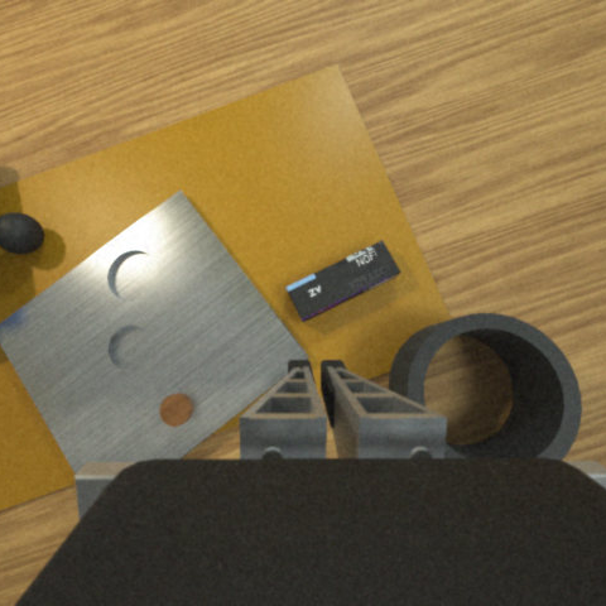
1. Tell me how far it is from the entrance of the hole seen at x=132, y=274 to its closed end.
0.5 centimeters
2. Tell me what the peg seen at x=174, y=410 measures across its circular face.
2.2 centimeters
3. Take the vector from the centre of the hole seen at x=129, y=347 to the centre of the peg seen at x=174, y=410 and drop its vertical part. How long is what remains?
5.9 centimeters
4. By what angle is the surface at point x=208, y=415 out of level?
0°
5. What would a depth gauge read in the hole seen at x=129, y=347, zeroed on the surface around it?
0.6 centimeters
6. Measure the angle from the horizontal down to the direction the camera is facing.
81°
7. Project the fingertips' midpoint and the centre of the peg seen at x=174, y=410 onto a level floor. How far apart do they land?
10.1 centimeters
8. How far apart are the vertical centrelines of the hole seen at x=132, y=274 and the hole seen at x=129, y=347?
5.6 centimeters
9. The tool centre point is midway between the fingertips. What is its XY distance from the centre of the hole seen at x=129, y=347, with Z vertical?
13.8 centimeters
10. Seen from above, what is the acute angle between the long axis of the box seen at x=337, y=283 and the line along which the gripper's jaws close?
26°
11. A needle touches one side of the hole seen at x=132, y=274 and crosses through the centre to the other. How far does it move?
4.1 centimeters
